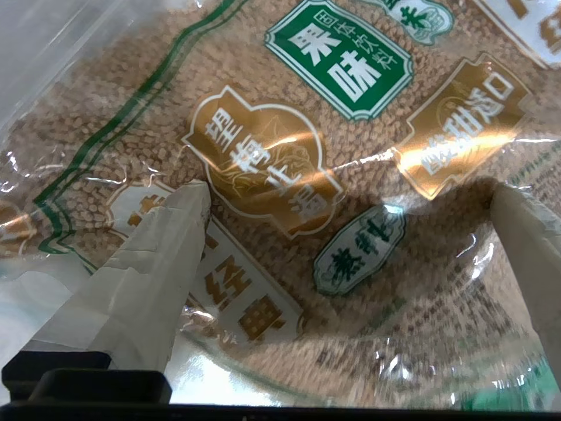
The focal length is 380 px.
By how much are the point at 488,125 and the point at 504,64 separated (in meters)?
0.02

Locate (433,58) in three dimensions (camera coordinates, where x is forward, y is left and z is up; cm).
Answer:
(12.6, -5.3, 5.2)

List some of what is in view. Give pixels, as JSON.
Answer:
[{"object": "brown packet", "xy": [352, 117]}]

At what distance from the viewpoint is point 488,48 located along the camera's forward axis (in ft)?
0.42

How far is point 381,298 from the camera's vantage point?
13.4 cm

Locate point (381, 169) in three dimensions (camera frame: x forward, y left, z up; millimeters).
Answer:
(127, -35, 14)

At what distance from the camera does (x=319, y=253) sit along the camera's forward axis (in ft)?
0.43

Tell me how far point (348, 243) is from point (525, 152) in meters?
0.08

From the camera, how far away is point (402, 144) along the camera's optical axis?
128 millimetres

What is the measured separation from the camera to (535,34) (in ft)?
0.44

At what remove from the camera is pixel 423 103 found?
12.9cm

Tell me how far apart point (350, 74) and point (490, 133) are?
5.9 centimetres

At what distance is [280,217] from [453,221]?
0.06 m

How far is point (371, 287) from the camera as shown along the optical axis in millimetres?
134

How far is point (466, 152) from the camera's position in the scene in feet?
0.44
